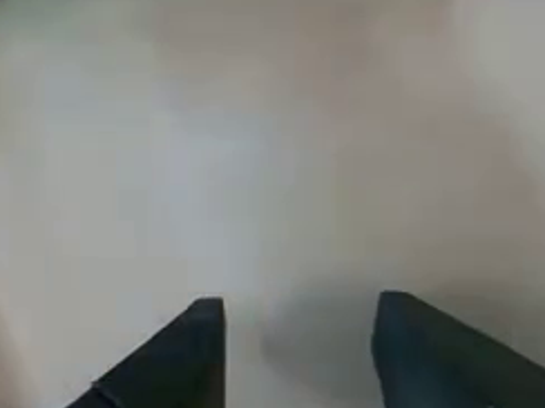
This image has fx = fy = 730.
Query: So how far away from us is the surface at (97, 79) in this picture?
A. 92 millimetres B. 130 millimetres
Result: B
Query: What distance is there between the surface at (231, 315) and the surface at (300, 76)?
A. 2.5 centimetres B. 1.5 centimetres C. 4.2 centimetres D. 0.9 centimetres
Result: C
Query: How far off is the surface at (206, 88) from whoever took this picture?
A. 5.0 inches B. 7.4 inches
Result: A
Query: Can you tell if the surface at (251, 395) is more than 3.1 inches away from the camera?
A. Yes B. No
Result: A
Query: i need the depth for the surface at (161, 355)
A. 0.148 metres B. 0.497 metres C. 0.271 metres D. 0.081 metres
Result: D
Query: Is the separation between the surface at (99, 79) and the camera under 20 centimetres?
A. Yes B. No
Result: A
